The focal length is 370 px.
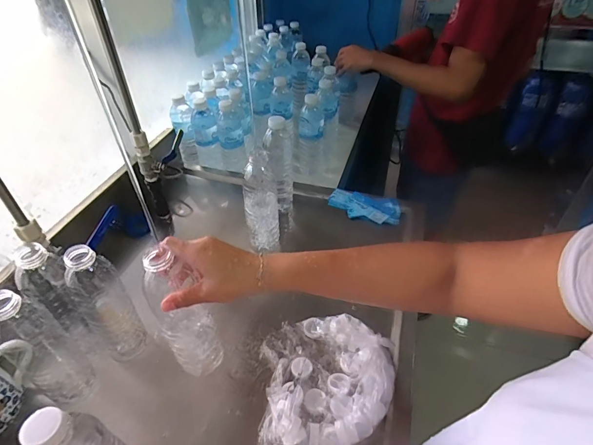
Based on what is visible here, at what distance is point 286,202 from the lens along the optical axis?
0.81m

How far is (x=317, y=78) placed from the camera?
1058mm

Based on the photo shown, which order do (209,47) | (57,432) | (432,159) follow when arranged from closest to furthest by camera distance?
(57,432)
(209,47)
(432,159)

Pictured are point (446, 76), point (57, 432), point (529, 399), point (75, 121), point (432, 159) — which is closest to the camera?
point (529, 399)

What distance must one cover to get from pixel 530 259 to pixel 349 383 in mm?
293

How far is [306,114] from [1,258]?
656 millimetres

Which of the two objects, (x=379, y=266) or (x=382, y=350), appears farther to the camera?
(x=382, y=350)

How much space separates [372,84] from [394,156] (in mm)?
316

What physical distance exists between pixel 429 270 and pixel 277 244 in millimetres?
368

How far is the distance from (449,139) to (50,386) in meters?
1.64

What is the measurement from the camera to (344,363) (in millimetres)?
538

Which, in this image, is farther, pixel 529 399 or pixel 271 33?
pixel 271 33

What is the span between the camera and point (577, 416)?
226 millimetres

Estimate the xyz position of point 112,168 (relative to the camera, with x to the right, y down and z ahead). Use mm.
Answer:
(-408, -121, 811)

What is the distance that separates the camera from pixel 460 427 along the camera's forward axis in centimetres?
33.0

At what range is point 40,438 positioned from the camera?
287 mm

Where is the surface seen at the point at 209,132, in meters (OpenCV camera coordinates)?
(-0.209, -0.216, 0.877)

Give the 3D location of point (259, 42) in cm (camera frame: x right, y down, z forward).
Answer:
(-12.2, -58.7, 118.9)

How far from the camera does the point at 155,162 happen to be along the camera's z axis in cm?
69.4

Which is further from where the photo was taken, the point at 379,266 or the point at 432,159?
the point at 432,159

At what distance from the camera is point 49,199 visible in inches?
27.46

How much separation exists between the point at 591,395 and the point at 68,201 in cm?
83.2

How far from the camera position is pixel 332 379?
0.52 m
